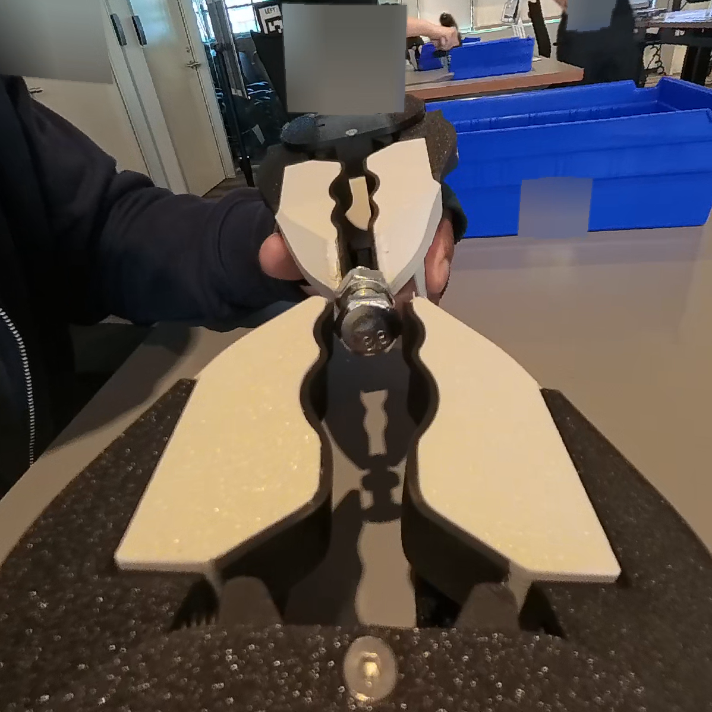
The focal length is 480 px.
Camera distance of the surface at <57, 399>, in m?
0.369 m.
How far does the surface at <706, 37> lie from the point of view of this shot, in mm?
2692 mm.
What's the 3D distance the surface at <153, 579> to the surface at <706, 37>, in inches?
152.8 in.
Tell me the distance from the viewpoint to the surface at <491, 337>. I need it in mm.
331 mm.
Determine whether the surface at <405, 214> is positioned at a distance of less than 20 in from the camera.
Yes.
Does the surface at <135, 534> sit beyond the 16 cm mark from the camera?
No.
